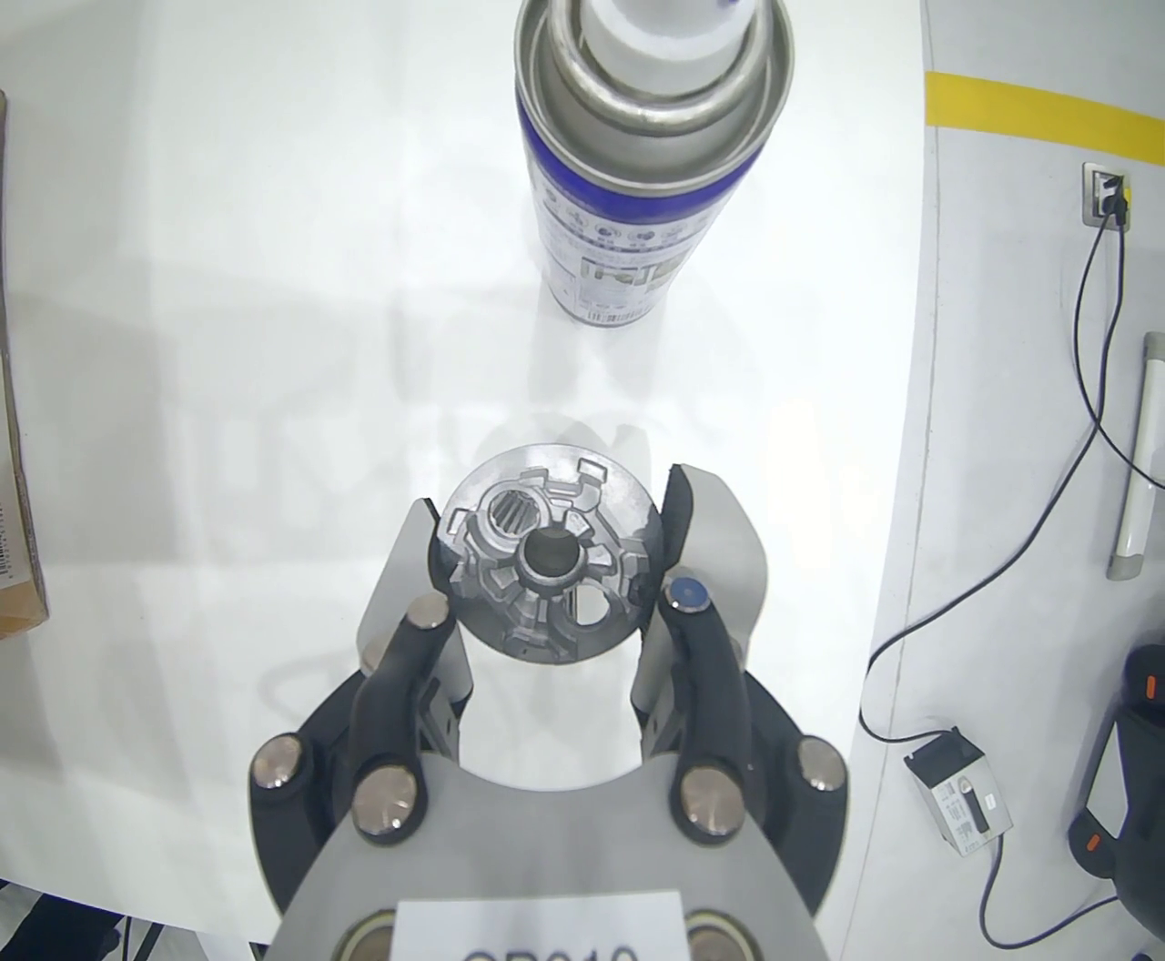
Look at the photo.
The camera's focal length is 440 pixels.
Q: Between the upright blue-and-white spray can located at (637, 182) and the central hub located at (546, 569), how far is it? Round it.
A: Approximately 0.08 metres.
